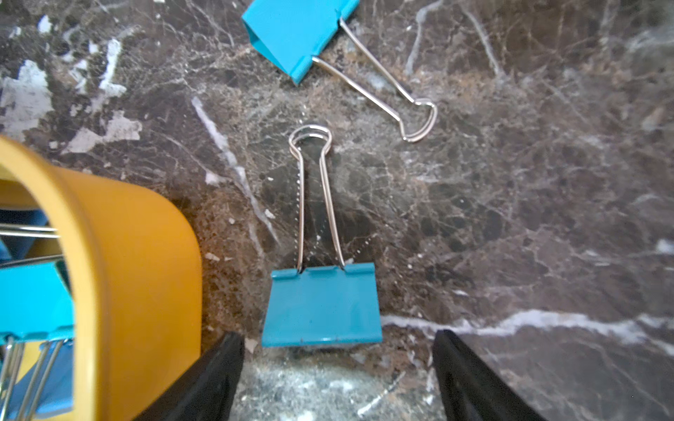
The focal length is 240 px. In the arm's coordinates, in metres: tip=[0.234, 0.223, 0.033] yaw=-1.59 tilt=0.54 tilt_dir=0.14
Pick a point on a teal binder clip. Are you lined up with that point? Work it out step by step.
Teal binder clip: at (324, 301)
Spot straight below the gripper: (336, 345)
Gap right in the image ≈ -0.006 m
Gap up in the image ≈ 0.014 m
Image right, in the arm's axes = (cos(yaw), sin(yaw)) = (cos(-1.59), sin(-1.59)) = (-0.019, -1.000)
Image up, in the arm's axes = (-sin(yaw), cos(yaw)) = (1.000, -0.019)
Move = gap right × image right + gap up × image up = -0.006 × (-0.019, -1.000) + 0.014 × (1.000, -0.019) = (0.014, 0.006) m
New position = tip + move = (0.234, 0.223) + (0.014, 0.006) = (0.248, 0.229) m
Length of the move = √(0.014² + 0.006²) = 0.015 m
Lined up (within 0.02 m)? 0.015 < 0.02, so yes
